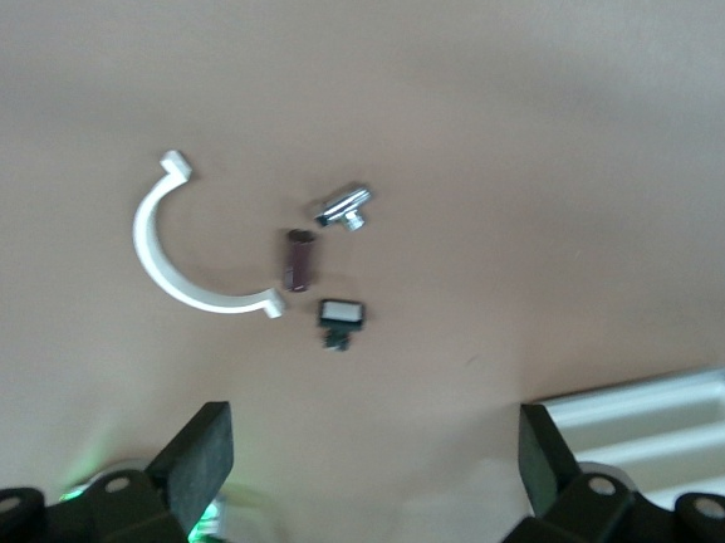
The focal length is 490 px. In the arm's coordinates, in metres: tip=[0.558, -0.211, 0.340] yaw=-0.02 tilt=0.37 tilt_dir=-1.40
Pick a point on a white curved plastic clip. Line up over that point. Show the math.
White curved plastic clip: pixel (152, 257)
Spot straight below the gripper: (366, 155)
Offset right in the image ≈ -0.222 m
Offset up in the image ≈ -0.090 m
Image right, in the arm's axes = (cos(yaw), sin(yaw)) = (cos(-0.02), sin(-0.02)) = (1.000, -0.020)
Image up, in the arm's axes = (-sin(yaw), cos(yaw)) = (0.020, 1.000)
Move = offset right × image right + offset up × image up = -0.222 × (1.000, -0.020) + (-0.090) × (0.020, 1.000) = (-0.224, -0.086) m
Goal = tip + move = (0.558, -0.211) + (-0.224, -0.086) = (0.334, -0.297) m
Length of the move = √((-0.224)² + (-0.086)²) = 0.240 m
Lined up before the move (within 0.02 m)? 0.240 ≥ 0.02, so no
